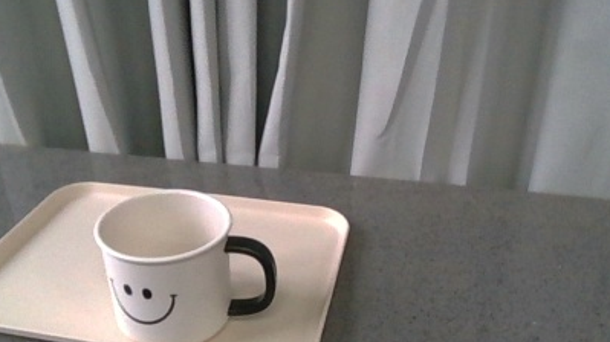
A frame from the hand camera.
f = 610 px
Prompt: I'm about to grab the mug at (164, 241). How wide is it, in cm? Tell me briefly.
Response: The mug at (164, 241) is approximately 11 cm in width.

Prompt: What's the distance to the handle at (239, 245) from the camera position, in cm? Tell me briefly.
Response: In this image, the depth of the handle at (239, 245) is roughly 43 cm.

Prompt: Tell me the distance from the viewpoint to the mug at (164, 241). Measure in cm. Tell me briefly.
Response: Relative to the camera, the mug at (164, 241) sits at a depth of 48 cm.

